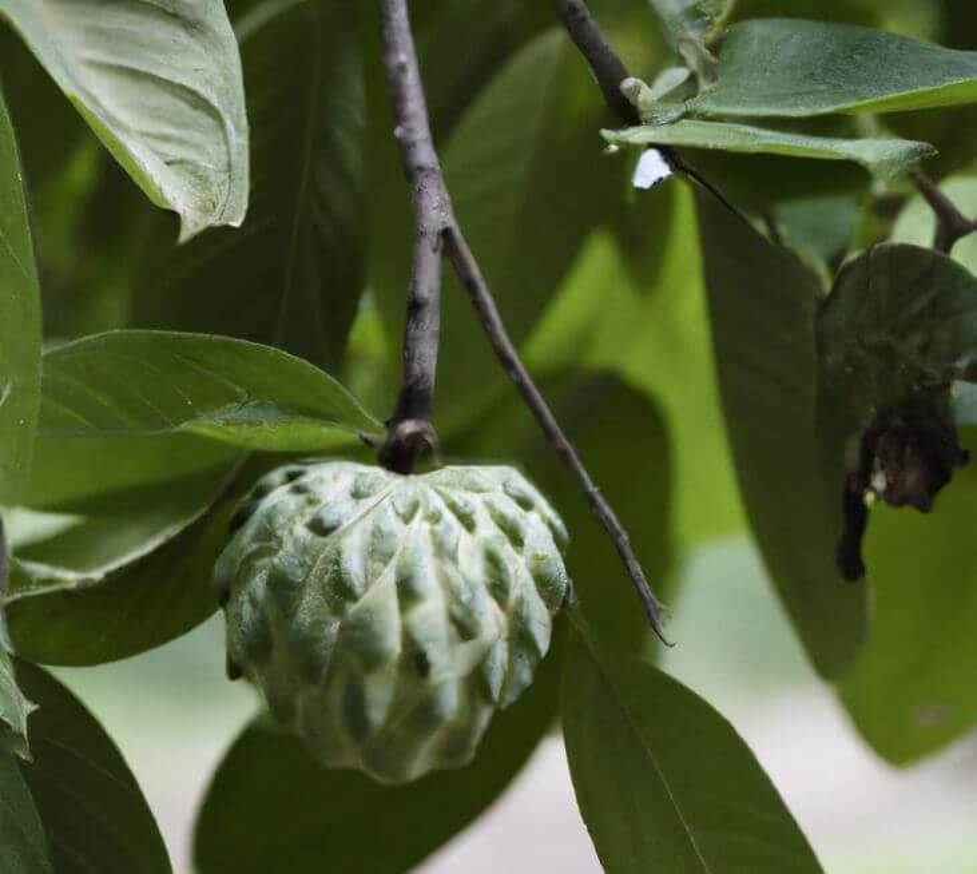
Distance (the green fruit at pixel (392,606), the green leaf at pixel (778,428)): 16.4 cm
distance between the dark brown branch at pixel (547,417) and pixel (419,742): 6.8 cm
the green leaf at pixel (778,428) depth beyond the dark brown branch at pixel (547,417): 10.7 cm
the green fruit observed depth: 37.5 cm
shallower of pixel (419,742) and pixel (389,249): Pixel (419,742)
